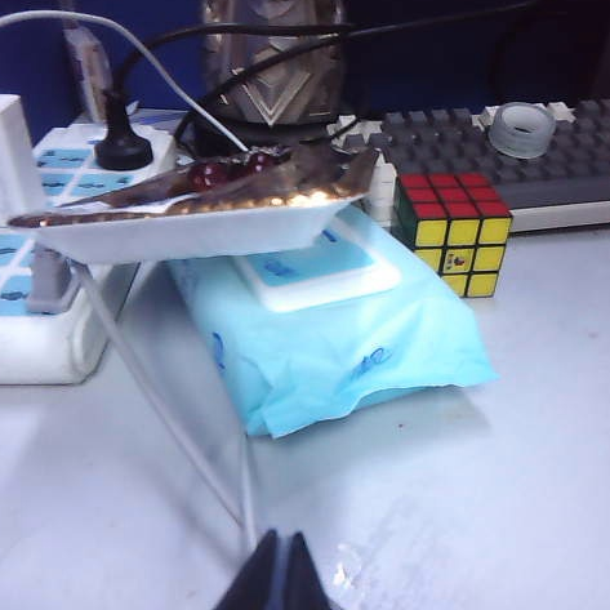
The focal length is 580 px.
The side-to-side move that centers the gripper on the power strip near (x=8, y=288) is sixteen centimetres left.
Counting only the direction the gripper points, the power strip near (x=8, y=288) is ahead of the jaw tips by twenty centimetres.
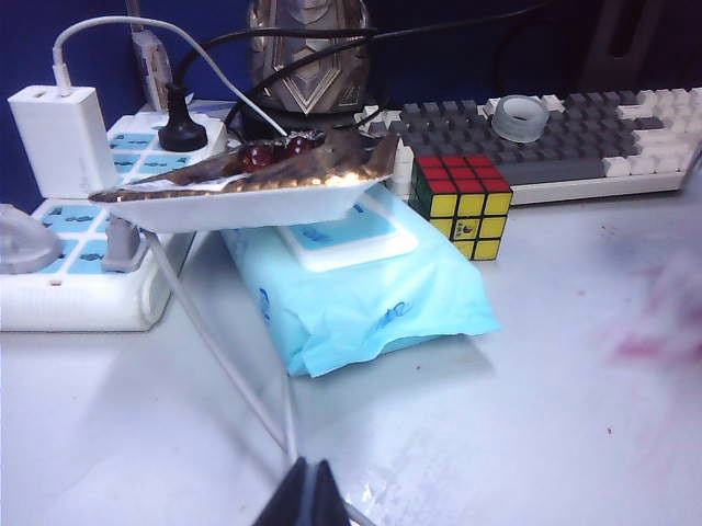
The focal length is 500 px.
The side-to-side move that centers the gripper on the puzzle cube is eight centimetres right.
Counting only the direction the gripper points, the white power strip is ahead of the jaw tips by eighteen centimetres.
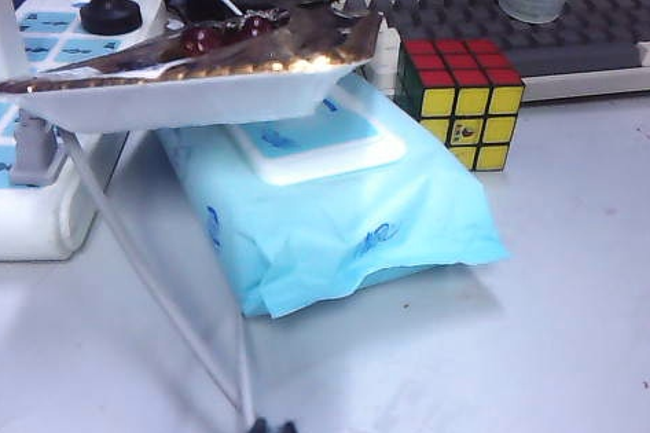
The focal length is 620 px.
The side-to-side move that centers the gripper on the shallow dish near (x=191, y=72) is four centimetres left.
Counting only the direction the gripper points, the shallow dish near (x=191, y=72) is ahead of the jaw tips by fourteen centimetres.
